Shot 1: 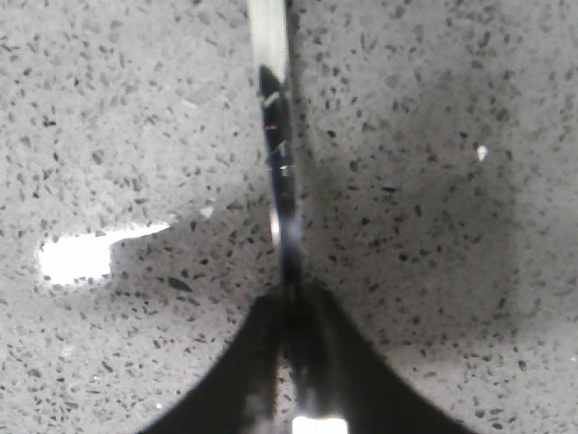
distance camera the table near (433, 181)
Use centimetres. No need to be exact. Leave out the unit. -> 12
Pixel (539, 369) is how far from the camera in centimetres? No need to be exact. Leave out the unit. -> 13
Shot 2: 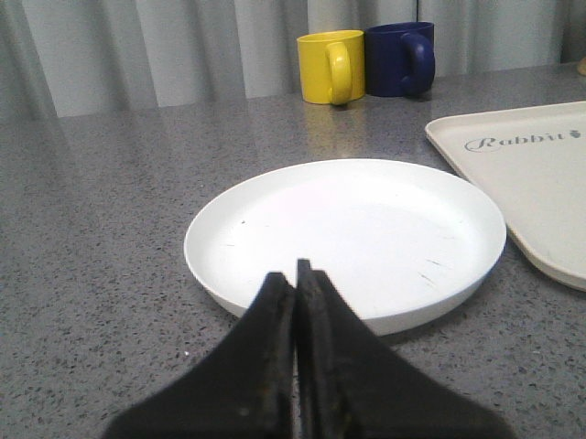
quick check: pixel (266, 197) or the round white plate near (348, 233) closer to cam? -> round white plate near (348, 233)
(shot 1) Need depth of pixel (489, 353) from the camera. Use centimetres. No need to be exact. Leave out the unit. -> 13
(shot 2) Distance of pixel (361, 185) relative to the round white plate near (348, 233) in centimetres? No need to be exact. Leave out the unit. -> 7
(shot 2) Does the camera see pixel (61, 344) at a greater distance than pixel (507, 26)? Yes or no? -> No.
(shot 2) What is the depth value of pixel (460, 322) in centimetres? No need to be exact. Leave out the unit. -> 21
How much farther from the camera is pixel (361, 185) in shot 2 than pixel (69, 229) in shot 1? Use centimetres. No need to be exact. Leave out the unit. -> 23
